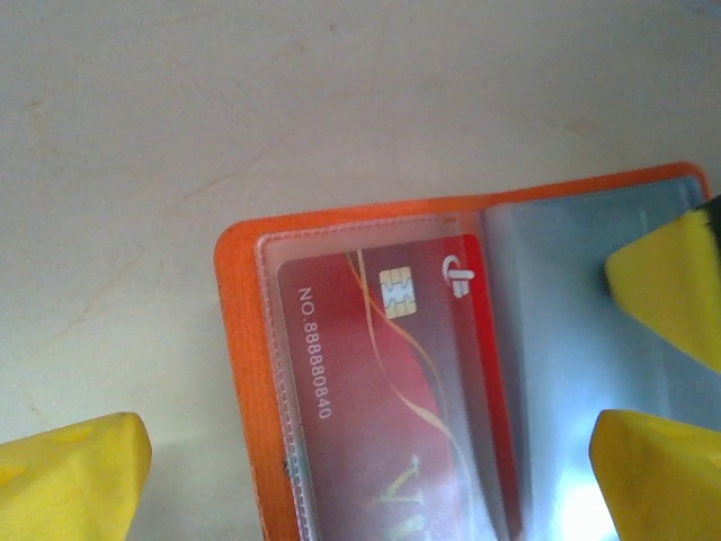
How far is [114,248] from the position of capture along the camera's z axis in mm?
115

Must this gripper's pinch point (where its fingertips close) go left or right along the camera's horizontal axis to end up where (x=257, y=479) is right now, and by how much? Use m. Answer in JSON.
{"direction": "left", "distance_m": 0.023}

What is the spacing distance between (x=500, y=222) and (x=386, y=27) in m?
0.06

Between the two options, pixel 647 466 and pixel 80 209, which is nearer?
pixel 647 466

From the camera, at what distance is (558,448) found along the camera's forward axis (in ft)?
0.38

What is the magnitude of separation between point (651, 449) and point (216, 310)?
10.0 cm

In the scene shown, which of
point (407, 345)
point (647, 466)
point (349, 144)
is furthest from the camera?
point (349, 144)

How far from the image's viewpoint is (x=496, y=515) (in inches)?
4.28

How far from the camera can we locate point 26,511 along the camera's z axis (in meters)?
0.06

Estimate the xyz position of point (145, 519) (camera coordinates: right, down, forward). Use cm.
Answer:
(-5.6, 6.5, 11.4)

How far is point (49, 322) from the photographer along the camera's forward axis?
0.11m

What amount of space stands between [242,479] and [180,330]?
4.3cm

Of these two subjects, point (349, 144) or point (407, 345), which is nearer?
point (407, 345)

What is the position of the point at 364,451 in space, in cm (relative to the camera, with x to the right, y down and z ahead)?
(0.1, 3.9, 9.6)

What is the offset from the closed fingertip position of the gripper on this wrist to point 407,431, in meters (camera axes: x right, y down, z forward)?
(0.009, 0.002, 0.006)

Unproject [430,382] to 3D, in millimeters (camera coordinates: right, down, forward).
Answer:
(16, 26, 103)

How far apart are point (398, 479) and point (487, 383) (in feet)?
0.11

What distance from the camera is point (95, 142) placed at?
0.12 m

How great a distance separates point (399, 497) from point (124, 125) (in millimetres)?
115

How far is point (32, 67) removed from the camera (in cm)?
11.4

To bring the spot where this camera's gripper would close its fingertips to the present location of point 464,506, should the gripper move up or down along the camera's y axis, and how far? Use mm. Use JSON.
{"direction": "down", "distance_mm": 21}

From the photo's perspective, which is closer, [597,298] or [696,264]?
[696,264]

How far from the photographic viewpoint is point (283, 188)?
12.1 centimetres

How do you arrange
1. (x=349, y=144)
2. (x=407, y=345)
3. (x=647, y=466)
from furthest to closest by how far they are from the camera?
(x=349, y=144) → (x=407, y=345) → (x=647, y=466)

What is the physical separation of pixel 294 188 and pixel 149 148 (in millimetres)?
40

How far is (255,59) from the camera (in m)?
0.12

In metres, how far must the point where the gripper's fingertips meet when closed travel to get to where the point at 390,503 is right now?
0.02
